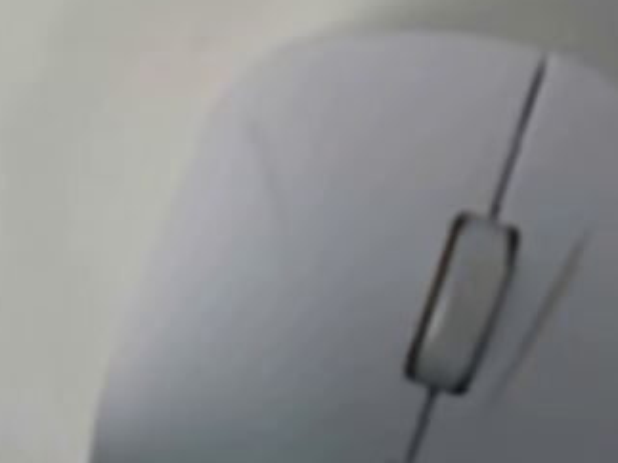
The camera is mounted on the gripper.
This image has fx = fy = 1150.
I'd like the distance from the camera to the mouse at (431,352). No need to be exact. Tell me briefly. Depth: 108 mm.
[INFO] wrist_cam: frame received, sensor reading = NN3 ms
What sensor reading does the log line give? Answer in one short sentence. The log line gives a sensor reading of NN3 ms.
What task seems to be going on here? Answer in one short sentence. The camera seems to be right up close to an object on a pale surface, perhaps to pick it up, but no gripper is in view to confirm it.
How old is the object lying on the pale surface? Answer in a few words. Can't tell from the photo.
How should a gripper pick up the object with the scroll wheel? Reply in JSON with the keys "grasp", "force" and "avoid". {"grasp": "hold it by its two opposite sides", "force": "gentle", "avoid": "pressing the buttons or the scroll wheel"}
